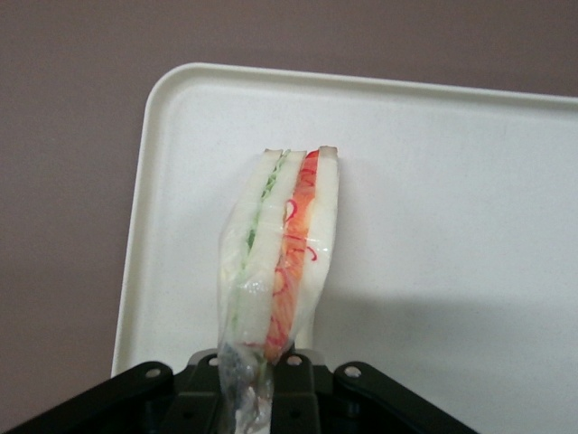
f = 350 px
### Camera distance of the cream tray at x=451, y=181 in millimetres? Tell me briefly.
About 223mm from the camera.

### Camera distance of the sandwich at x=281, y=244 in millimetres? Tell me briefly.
About 145mm from the camera.

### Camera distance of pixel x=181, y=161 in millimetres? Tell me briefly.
About 236mm from the camera.

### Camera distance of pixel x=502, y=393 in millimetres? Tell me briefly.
About 218mm from the camera.

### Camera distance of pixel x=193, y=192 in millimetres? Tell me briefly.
About 235mm from the camera.

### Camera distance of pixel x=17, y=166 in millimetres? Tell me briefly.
About 246mm from the camera.

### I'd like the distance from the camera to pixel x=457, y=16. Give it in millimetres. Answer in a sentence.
That's 227mm.

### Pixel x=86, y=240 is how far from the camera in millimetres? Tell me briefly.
Looks like 241mm.

